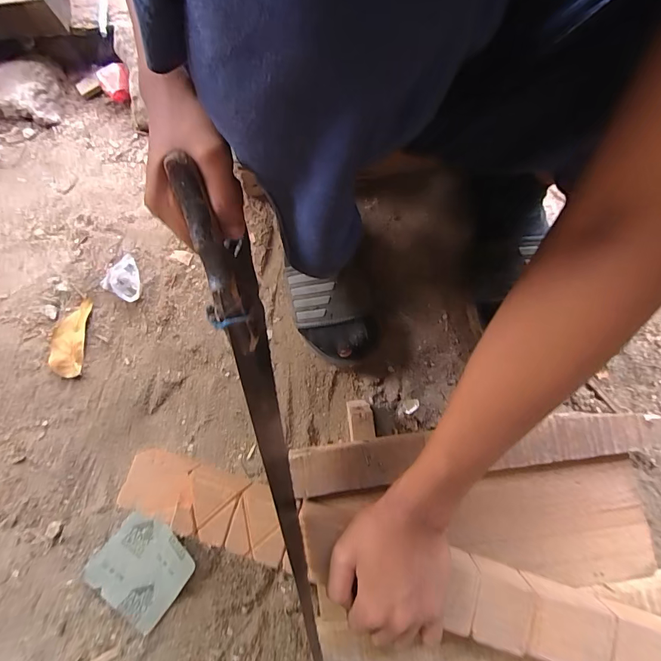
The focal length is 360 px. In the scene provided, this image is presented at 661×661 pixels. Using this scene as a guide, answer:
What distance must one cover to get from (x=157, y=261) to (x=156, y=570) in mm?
407

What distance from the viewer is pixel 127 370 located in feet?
1.625

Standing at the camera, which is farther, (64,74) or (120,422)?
(64,74)

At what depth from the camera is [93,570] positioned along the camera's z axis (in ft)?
1.498

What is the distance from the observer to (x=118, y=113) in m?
0.566

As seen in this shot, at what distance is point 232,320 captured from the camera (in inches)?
10.34

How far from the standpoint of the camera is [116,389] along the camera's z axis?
0.490 m

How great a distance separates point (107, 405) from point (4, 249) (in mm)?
280

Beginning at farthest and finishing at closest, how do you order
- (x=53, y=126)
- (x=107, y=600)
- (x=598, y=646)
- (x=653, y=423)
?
(x=53, y=126) → (x=107, y=600) → (x=653, y=423) → (x=598, y=646)

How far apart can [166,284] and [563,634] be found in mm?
564

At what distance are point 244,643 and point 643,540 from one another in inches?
18.00

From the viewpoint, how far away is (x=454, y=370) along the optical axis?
1.622 feet

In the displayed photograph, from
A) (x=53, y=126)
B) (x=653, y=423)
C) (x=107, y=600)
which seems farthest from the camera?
(x=53, y=126)

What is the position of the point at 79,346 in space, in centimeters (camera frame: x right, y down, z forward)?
(-34.0, 2.2, 49.1)

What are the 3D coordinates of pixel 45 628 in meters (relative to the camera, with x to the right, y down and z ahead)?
(-0.354, 0.370, 0.450)

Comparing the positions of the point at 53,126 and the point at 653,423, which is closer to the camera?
the point at 653,423

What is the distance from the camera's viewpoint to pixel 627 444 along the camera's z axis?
0.353 m

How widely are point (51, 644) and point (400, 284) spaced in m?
0.633

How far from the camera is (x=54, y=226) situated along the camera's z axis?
20.73 inches

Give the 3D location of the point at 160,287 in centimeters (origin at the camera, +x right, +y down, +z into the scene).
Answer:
(-23.9, -6.1, 50.7)

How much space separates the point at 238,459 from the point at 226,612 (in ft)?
0.607

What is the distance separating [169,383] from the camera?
1.619ft

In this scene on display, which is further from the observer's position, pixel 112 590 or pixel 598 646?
pixel 112 590
